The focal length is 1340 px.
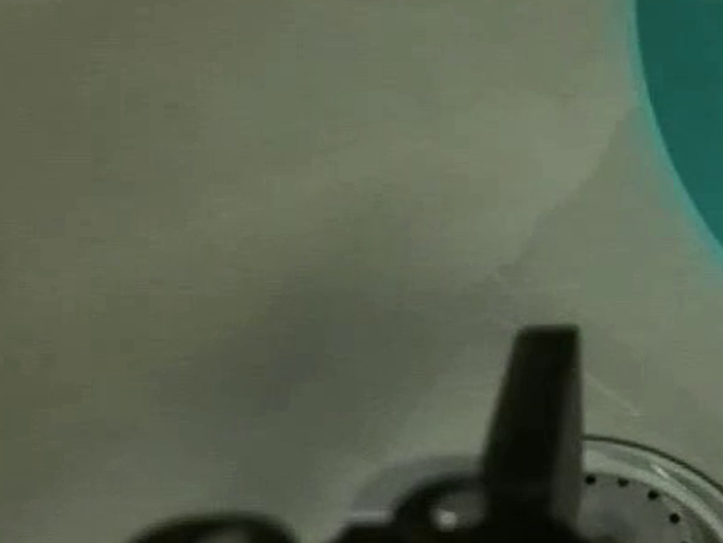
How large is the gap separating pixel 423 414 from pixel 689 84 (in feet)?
0.491

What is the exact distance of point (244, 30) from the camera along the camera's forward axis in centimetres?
35.2

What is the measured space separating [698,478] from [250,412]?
5.10 inches

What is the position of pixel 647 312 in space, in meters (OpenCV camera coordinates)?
(0.075, 0.011, 0.349)

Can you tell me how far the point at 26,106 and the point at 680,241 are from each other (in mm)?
176

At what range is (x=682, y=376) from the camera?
0.354 m

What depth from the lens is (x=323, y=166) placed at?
0.362m

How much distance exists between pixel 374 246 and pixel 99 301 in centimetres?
8.3

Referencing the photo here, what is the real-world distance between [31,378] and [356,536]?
1.019 ft

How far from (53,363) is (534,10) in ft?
0.590

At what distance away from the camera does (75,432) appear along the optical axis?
425 mm

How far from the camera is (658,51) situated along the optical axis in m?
0.256

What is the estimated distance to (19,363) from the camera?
42.0 centimetres

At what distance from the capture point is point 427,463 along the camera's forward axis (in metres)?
0.392

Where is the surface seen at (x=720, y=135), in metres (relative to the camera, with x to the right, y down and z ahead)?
(0.075, -0.029, 0.274)

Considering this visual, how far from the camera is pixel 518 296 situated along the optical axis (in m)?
0.360

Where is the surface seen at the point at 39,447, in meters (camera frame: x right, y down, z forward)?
(-0.091, 0.052, 0.431)

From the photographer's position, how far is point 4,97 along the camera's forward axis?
382mm
